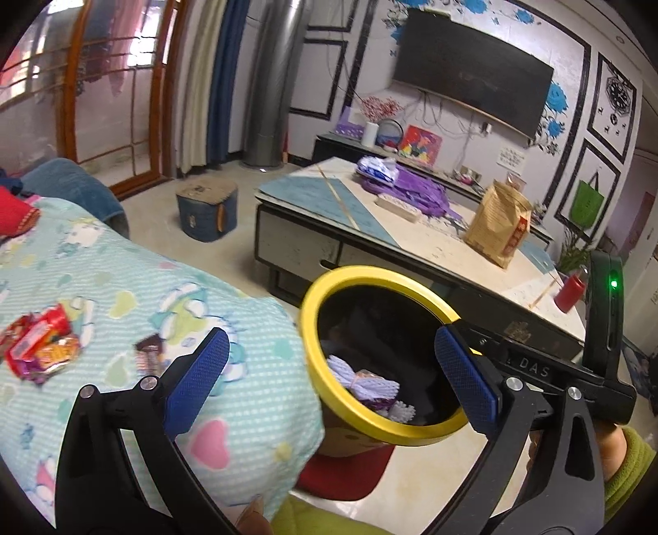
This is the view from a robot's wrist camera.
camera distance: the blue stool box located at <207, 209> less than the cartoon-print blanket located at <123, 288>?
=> No
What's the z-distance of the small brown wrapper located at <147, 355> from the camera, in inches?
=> Around 5.8 inches
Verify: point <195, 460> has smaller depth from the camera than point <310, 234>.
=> Yes
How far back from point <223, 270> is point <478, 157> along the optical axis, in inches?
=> Around 23.9 inches
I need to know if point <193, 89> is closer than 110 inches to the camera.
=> Yes
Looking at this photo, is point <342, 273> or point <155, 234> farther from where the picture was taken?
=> Point <155, 234>
